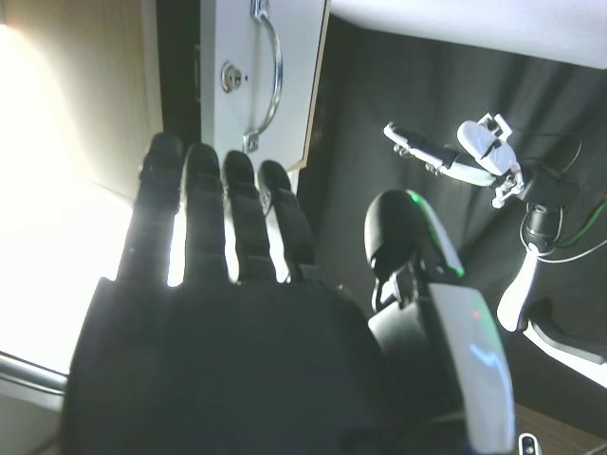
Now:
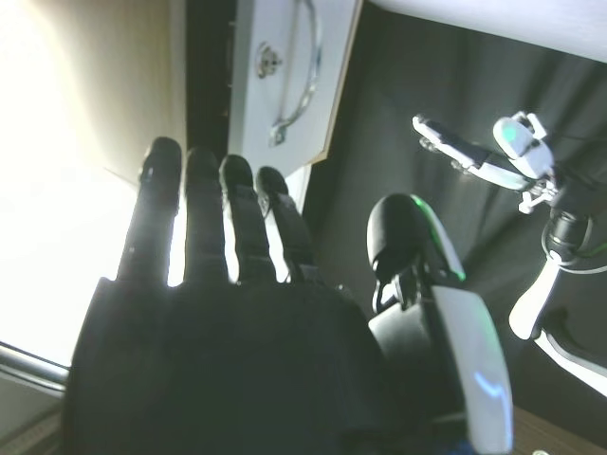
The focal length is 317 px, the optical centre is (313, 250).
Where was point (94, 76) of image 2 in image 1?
[80, 99]
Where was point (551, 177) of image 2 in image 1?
[517, 173]
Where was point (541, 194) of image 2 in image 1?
[510, 189]
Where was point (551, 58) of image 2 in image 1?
[519, 63]
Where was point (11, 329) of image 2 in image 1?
[10, 339]
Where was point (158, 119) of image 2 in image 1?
[139, 136]
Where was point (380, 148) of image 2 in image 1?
[365, 156]
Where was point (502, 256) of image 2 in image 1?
[489, 254]
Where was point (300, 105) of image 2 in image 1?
[267, 115]
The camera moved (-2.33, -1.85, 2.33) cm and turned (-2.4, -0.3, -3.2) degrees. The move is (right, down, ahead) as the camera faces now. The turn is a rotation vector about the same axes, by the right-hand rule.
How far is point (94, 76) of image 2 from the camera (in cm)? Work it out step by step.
Same point in image 1: (80, 99)
Lens distortion: too large to triangulate
Estimated depth ≈ 25.3 cm
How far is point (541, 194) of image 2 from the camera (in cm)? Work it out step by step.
Same point in image 1: (510, 189)
Lens distortion: small
With the camera's turn undone = (510, 189) rotated by (2.4, 0.3, 3.2) degrees = (517, 186)
Shift in x = 517 − 541 = -24 px
Pixels from centre = 517 − 313 = 204 px
Depth = (focal length × move right − pixels from centre × move ahead) / shift = (317 × (-2.33) − 204 × 2.33) / (-24) = (-738.61 − 475.32) / (-24) = -1213.93 / (-24) = 50.6 cm
